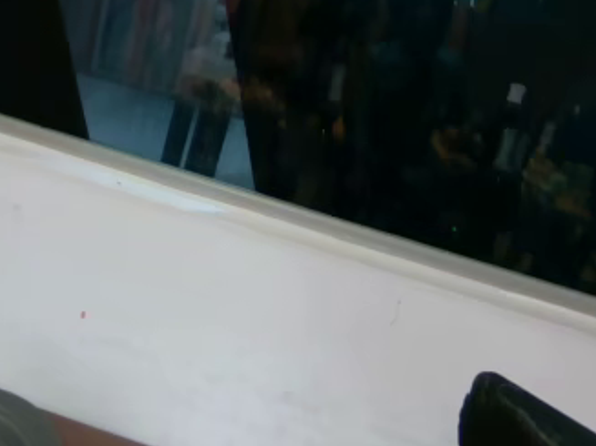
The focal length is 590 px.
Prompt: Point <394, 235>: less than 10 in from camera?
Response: no

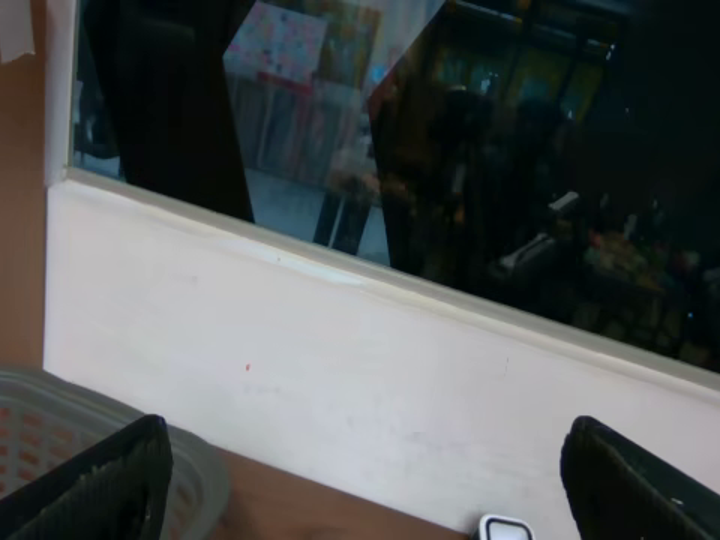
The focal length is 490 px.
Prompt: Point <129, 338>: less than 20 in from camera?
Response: no

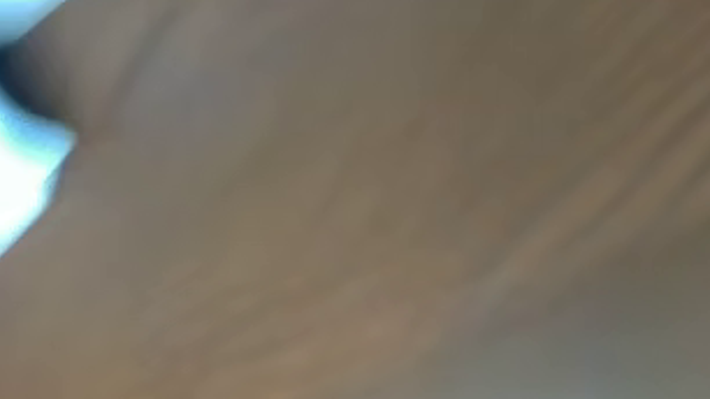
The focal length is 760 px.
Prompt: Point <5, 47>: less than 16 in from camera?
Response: no

